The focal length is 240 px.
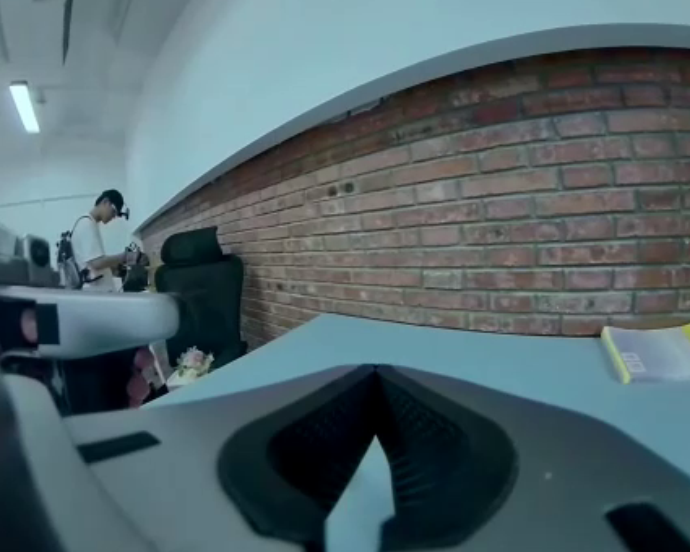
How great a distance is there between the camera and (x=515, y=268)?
1.660 feet

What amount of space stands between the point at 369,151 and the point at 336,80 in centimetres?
22.5

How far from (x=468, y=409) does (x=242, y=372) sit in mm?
654

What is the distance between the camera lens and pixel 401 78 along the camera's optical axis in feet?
1.51

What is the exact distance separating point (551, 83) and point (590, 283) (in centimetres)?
47.5

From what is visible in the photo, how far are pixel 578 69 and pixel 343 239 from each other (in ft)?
2.68

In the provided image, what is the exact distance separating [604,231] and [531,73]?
0.40 m

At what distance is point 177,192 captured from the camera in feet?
4.77

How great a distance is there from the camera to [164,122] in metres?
1.54

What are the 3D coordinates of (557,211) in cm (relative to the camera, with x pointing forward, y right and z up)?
(41.2, 47.2, 13.4)

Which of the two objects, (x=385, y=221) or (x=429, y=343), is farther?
(x=385, y=221)

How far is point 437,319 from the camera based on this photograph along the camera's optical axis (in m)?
0.67

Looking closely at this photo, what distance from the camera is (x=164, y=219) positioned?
7.502 ft

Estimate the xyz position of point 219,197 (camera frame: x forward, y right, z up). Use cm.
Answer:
(132.7, -73.7, 43.9)

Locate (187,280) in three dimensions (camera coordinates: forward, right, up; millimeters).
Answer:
(1134, -776, -34)

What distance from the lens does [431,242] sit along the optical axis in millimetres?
629

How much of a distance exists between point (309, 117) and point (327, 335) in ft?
2.21

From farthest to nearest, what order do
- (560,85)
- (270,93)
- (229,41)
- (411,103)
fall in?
(229,41)
(270,93)
(411,103)
(560,85)

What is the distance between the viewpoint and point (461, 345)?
565 mm

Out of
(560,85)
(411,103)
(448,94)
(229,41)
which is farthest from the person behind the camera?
(229,41)

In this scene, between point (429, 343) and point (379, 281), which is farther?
point (379, 281)

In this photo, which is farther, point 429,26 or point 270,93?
point 270,93

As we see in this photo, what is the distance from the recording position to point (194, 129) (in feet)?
3.77
